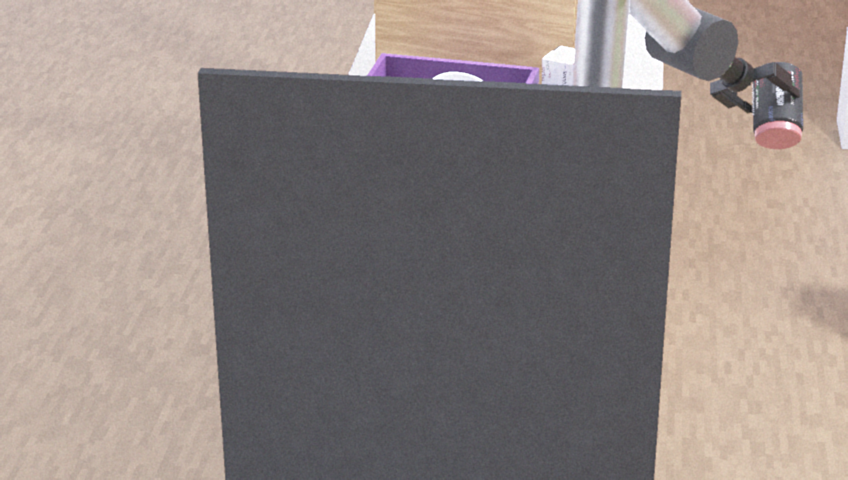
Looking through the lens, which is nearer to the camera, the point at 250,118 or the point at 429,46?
the point at 250,118

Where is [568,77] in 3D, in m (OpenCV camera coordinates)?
(0.261, -0.293, 3.232)

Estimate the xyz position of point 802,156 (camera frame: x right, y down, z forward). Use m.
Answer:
(1.121, -0.247, 5.307)

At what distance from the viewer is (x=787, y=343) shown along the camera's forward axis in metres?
4.382

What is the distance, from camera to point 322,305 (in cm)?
263.2

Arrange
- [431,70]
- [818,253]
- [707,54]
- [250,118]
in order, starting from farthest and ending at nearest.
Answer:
[818,253], [431,70], [707,54], [250,118]

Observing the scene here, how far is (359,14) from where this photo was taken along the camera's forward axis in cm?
633.4

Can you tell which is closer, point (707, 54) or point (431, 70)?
point (707, 54)

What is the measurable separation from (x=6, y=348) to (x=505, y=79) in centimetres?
167.6

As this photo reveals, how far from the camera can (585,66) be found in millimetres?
2782

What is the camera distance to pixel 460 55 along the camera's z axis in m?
3.444

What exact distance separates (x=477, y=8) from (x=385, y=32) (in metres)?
0.204

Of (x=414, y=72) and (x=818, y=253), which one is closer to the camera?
(x=414, y=72)

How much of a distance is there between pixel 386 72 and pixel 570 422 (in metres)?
0.953

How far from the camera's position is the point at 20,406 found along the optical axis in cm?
415.0

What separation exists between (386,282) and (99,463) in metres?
1.564

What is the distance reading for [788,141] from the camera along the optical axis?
3.110 m

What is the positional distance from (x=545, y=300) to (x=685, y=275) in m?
2.161

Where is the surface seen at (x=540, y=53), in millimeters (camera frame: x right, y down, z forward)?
(220, -352, 3379)

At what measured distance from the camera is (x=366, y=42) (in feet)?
12.660

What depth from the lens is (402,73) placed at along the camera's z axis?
336.0cm

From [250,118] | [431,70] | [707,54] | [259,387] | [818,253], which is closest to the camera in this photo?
[250,118]

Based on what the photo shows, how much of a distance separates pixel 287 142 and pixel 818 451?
191.5 centimetres
